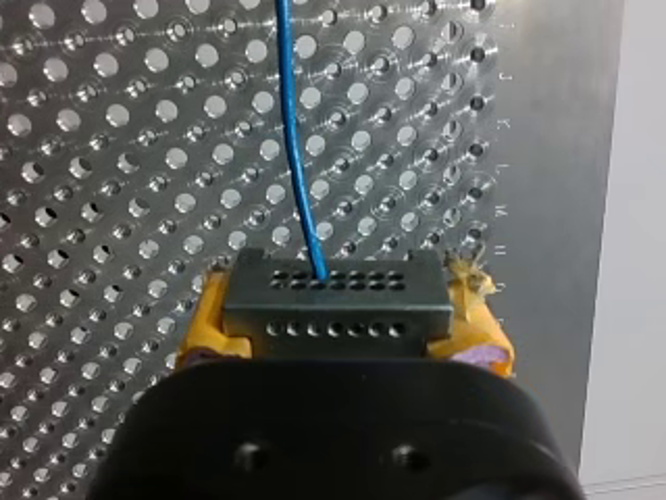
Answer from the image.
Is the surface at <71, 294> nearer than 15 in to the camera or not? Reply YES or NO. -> YES
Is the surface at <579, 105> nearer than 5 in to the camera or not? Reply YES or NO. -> NO
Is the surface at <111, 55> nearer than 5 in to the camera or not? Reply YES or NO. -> NO
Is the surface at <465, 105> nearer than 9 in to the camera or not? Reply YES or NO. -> NO
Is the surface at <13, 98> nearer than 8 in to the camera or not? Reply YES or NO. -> NO
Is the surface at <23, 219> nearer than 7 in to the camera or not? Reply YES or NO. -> NO
